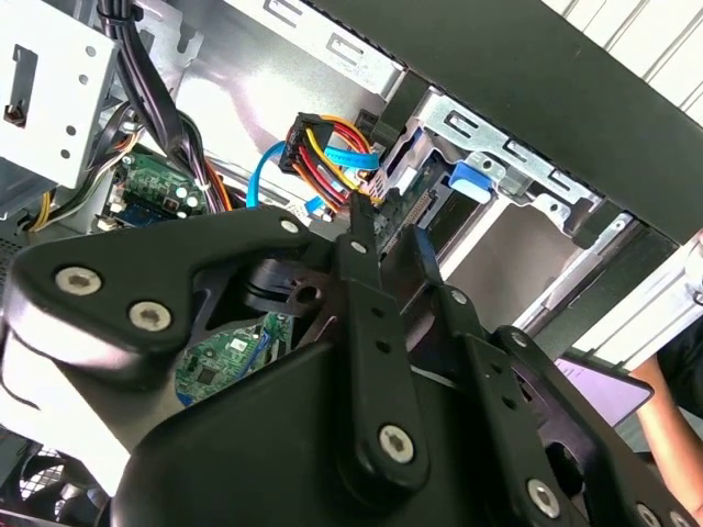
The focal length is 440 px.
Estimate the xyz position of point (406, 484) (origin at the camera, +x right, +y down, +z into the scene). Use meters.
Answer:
(0.008, 0.031, 0.060)

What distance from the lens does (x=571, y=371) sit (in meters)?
0.432

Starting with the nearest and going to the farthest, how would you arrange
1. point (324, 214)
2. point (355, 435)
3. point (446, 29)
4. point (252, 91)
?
1. point (355, 435)
2. point (446, 29)
3. point (324, 214)
4. point (252, 91)

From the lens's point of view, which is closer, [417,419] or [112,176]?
[417,419]

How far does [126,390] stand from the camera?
6.6 centimetres

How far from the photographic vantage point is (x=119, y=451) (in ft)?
0.196

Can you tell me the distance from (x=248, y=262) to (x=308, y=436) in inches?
1.79

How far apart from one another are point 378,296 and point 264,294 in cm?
3.1

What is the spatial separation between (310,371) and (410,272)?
6.8 centimetres

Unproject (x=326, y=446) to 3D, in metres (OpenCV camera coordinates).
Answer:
(-0.004, 0.029, 0.068)

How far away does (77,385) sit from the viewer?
2.49 inches

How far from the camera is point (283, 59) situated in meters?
0.294

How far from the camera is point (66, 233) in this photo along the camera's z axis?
1.137ft

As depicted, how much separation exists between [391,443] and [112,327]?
0.044 m

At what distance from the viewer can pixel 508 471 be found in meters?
0.070

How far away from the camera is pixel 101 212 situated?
1.031ft

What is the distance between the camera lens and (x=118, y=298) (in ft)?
0.220

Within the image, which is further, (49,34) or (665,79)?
(665,79)

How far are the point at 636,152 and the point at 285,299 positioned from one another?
5.26 inches

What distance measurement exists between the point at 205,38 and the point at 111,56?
0.164 meters

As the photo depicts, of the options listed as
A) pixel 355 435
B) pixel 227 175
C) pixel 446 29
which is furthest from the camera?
pixel 227 175

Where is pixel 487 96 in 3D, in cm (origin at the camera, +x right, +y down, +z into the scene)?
(4.5, -5.5, 14.3)

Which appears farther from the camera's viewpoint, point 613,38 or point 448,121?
point 613,38
